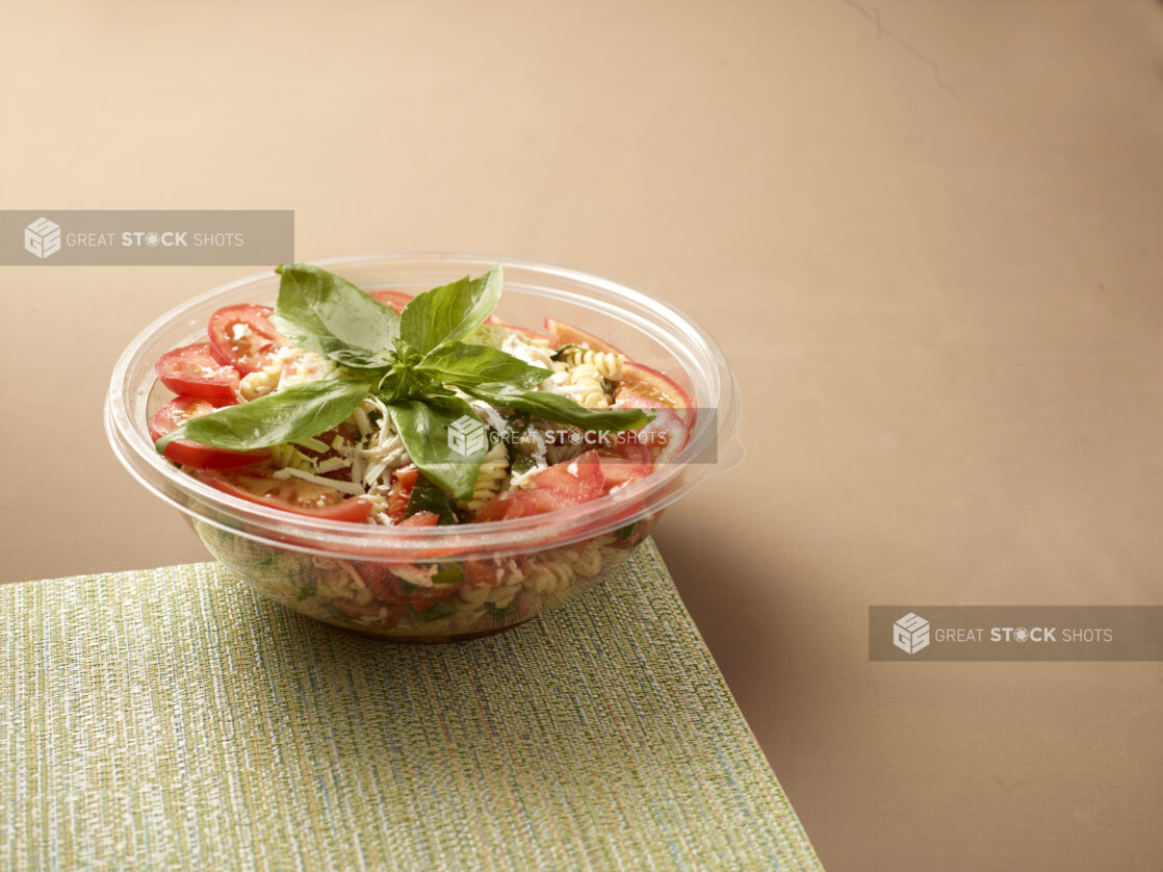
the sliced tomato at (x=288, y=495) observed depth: 21.7 inches
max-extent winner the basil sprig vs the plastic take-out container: the plastic take-out container
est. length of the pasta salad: 6.3 inches
